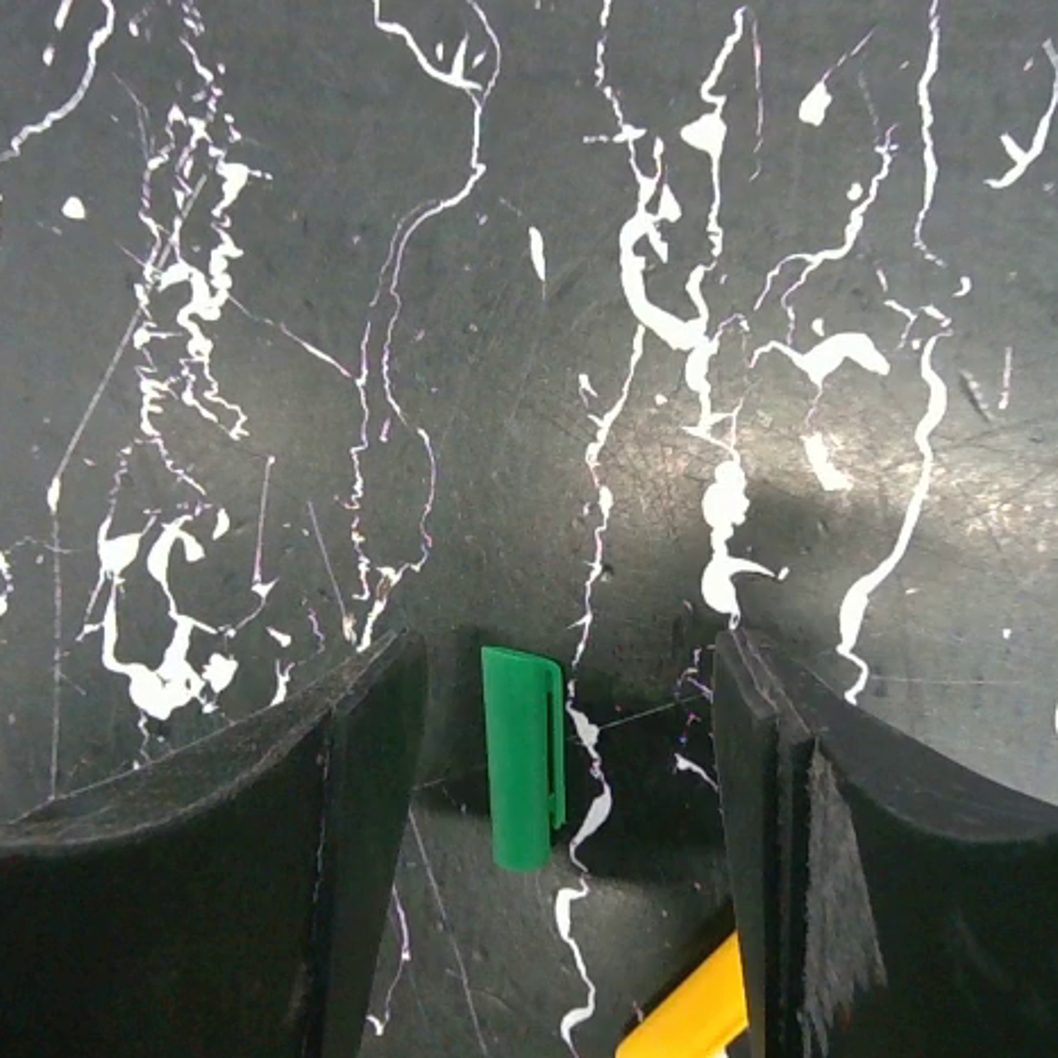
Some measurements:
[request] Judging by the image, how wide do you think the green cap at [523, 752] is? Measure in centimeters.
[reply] ~1.5 cm
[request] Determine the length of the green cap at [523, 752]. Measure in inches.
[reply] ~1.6 in
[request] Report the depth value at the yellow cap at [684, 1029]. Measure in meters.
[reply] ~0.164 m
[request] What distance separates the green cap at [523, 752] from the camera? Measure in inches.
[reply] ~6.5 in
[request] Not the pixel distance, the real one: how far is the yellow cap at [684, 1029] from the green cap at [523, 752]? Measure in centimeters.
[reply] ~5.9 cm
